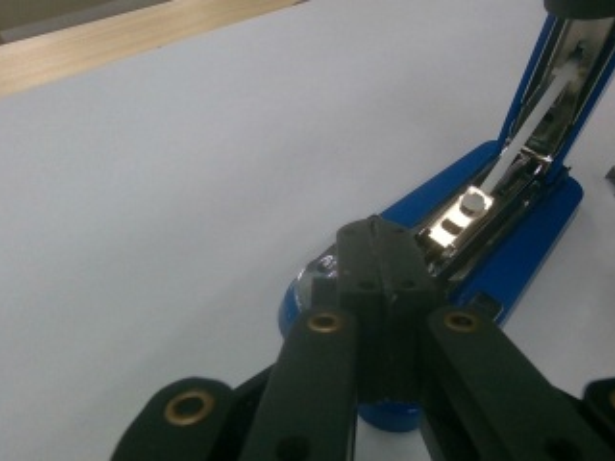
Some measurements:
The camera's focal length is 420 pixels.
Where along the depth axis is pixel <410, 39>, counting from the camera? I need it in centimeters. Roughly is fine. 27 centimeters.
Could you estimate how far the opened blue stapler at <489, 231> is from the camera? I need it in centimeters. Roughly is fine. 13 centimeters.
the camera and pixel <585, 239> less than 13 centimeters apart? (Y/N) N.
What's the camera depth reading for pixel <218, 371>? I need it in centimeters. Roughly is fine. 13 centimeters.
